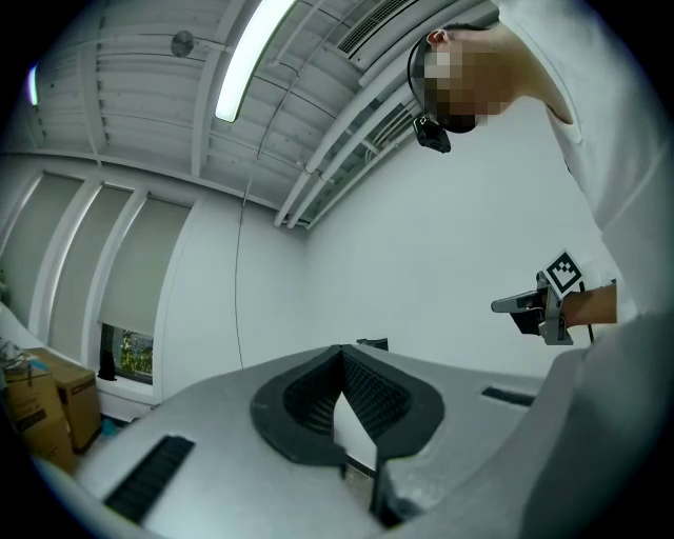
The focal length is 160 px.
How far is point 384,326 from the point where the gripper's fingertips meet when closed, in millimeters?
949

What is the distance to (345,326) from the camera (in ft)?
4.057

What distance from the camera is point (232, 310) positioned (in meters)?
1.425

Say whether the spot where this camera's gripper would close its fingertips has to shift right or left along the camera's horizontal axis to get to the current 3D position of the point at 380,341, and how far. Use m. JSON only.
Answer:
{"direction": "right", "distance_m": 0.248}

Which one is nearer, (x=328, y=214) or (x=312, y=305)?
(x=312, y=305)

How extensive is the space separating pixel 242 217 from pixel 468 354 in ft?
8.059

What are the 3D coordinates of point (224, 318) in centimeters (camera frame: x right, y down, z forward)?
(-112.9, 52.4, 135.2)

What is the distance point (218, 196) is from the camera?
1697 mm

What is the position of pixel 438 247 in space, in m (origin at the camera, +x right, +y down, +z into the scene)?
(0.550, -0.100, 0.780)

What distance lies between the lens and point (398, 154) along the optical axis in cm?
115.2

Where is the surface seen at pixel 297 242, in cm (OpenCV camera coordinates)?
(-56.9, -33.3, 219.1)

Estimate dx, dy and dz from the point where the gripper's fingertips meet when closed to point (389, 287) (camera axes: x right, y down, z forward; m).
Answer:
(0.324, 0.088, 0.884)

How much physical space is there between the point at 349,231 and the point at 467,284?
1.092 metres

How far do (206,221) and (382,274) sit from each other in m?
1.997

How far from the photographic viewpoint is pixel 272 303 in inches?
66.88

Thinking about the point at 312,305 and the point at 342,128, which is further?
the point at 312,305

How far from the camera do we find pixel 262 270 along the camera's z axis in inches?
69.73

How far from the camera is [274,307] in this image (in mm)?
1693

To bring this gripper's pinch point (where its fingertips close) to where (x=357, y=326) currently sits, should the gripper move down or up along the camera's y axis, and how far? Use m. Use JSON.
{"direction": "down", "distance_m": 0.401}

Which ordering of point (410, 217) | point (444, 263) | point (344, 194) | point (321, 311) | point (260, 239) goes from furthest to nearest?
point (260, 239) → point (344, 194) → point (321, 311) → point (410, 217) → point (444, 263)

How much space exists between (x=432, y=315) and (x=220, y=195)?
256.1 centimetres

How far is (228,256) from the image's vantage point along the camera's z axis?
1580mm

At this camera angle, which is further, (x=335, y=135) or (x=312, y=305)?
(x=312, y=305)

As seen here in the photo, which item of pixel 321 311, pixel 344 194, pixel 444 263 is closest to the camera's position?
pixel 444 263

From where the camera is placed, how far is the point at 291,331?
1.701 m

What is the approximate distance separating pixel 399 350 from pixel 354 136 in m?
1.585

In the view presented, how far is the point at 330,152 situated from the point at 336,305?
1590 mm
